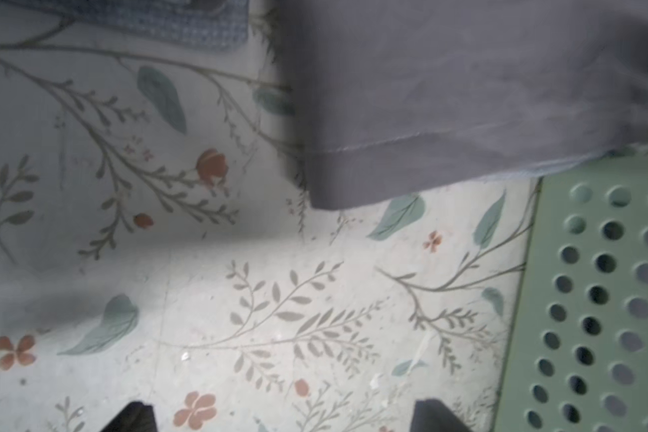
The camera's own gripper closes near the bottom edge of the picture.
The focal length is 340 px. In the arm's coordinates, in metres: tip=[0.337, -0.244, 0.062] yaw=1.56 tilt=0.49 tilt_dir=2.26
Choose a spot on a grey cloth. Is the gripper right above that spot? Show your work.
Grey cloth: at (470, 46)
Going straight down, the gripper lands at: (235, 338)
Error right in the image ≈ 0.086 m
Error up in the image ≈ 0.108 m
Image right, in the arm's axes = (cos(yaw), sin(yaw)) = (cos(1.56), sin(1.56)) = (0.011, 1.000)
Image up, in the arm's axes = (-sin(yaw), cos(yaw)) = (-1.000, 0.011)
Move = error right × image right + error up × image up = 0.086 × (0.011, 1.000) + 0.108 × (-1.000, 0.011) = (-0.107, 0.087) m
New position = tip + move = (0.337, -0.244) + (-0.107, 0.087) = (0.230, -0.157) m
Length of the move = √((-0.107)² + 0.087²) = 0.138 m
Lined up (within 0.02 m)? 0.138 ≥ 0.02, so no
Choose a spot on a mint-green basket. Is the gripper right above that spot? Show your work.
Mint-green basket: at (640, 295)
Going straight down, the gripper lands at: (235, 338)
Error right in the image ≈ 0.167 m
Error up in the image ≈ 0.014 m
Image right, in the arm's axes = (cos(yaw), sin(yaw)) = (cos(1.56), sin(1.56)) = (0.011, 1.000)
Image up, in the arm's axes = (-sin(yaw), cos(yaw)) = (-1.000, 0.011)
Move = error right × image right + error up × image up = 0.167 × (0.011, 1.000) + 0.014 × (-1.000, 0.011) = (-0.012, 0.167) m
New position = tip + move = (0.337, -0.244) + (-0.012, 0.167) = (0.325, -0.077) m
Length of the move = √((-0.012)² + 0.167²) = 0.167 m
Lined up (within 0.02 m)? 0.167 ≥ 0.02, so no
